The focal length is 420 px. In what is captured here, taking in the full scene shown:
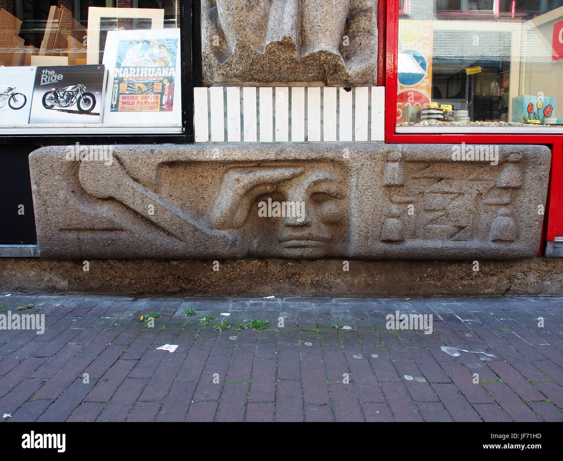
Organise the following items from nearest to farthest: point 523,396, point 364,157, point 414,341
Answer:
point 523,396 < point 414,341 < point 364,157

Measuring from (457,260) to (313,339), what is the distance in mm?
1758

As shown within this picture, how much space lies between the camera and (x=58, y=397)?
94.1 inches

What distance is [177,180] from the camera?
12.5ft

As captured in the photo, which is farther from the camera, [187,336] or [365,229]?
[365,229]

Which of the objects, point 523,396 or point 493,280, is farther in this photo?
point 493,280

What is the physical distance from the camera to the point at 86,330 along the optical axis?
3.29 metres

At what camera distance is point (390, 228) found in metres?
3.75

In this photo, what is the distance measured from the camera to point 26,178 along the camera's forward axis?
3953 mm

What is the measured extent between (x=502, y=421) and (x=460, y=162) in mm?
2281

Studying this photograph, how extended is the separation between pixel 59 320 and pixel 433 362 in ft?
9.67

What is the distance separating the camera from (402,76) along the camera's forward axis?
13.4 ft

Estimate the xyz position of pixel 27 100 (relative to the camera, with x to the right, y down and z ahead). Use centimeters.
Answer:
(-250, -128, 412)

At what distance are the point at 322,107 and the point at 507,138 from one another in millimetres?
1717

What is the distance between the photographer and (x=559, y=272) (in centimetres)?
403

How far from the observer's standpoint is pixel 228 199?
12.2 feet

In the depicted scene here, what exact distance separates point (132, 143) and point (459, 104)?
3.19 m

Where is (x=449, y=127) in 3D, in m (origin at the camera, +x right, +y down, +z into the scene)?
(1.59, -0.98, 3.95)

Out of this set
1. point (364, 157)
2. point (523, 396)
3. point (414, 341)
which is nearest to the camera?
point (523, 396)

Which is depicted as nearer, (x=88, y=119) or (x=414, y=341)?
(x=414, y=341)

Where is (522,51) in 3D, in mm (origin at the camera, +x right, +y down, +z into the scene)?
(2470, -1830, 4277)

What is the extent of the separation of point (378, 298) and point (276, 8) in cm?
275

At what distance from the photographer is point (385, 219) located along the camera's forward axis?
378 centimetres
